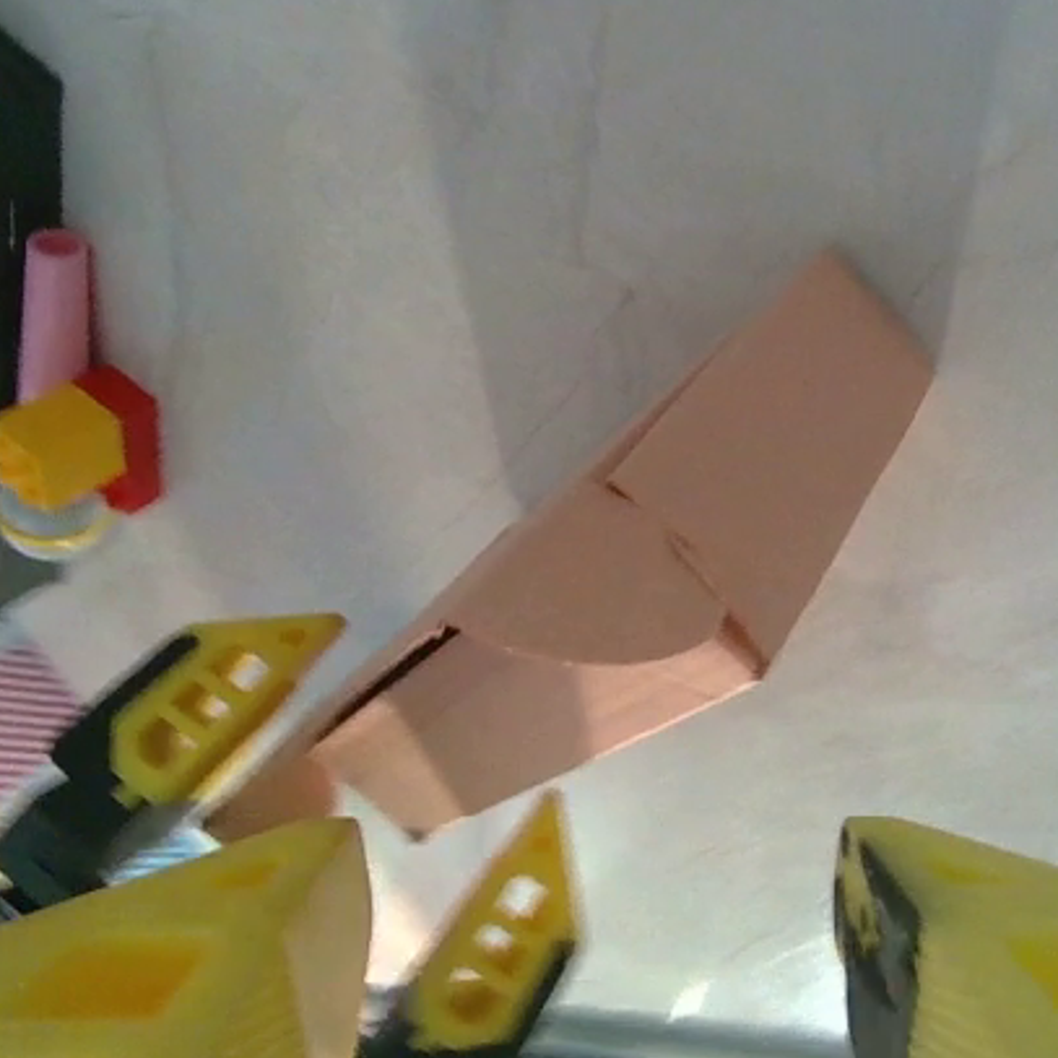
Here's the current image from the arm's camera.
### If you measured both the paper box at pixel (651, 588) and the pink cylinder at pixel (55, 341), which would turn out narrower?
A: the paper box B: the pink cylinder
B

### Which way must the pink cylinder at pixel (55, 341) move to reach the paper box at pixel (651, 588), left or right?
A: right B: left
A

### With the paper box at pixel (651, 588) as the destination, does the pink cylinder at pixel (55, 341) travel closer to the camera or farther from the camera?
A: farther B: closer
B

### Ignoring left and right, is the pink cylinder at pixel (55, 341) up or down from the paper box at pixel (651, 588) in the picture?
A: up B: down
A

